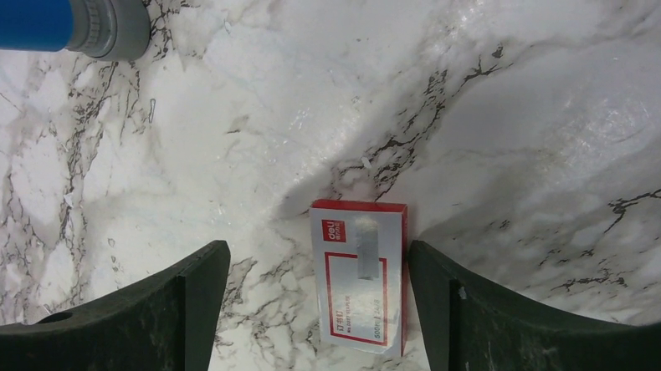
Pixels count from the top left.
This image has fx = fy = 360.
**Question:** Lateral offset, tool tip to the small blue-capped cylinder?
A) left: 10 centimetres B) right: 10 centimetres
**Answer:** A)

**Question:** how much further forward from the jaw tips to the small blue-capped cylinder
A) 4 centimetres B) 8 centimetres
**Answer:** A)

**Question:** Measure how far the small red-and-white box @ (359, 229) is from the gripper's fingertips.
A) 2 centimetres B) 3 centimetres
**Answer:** A)

